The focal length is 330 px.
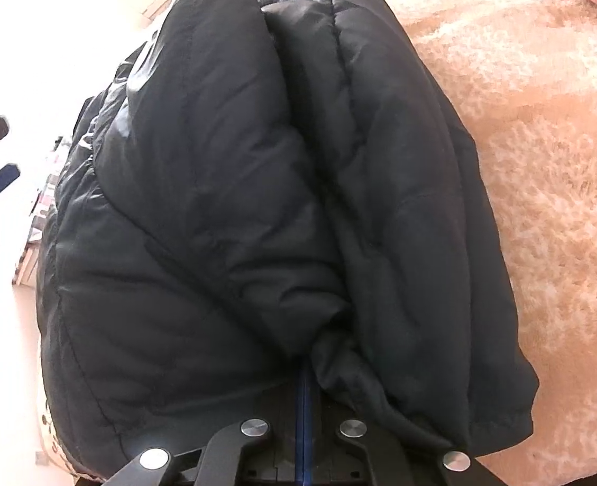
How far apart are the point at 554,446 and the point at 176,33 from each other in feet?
0.668

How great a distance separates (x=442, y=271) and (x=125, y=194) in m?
0.107

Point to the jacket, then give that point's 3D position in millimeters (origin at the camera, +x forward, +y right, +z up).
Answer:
(258, 192), at (92, -11, 14)

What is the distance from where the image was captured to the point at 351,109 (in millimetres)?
91

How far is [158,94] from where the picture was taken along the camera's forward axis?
98 mm

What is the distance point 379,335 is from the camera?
0.267 feet

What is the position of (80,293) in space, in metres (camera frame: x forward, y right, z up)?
(0.109, -0.087, -0.017)

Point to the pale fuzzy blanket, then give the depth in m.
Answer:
(586, 192), 0.093 m

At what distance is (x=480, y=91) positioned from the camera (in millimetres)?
141

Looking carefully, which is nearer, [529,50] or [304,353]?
[304,353]

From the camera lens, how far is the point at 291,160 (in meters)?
0.094

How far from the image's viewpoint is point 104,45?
2.594 metres

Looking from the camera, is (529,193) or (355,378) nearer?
(355,378)

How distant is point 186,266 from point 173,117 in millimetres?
49

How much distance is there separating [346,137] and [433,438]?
0.087 meters

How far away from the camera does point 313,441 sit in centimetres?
7.2

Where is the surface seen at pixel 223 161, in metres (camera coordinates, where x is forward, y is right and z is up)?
(0.093, -0.022, 0.024)

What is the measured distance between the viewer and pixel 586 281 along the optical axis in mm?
87
